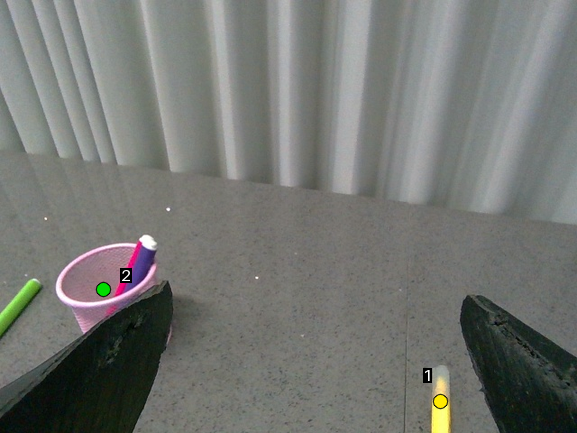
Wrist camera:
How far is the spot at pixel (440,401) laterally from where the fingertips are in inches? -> right 5.0
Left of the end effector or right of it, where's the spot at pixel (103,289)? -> left
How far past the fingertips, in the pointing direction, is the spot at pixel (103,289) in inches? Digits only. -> 8.4
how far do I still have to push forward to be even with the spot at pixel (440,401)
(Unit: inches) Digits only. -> 4.7
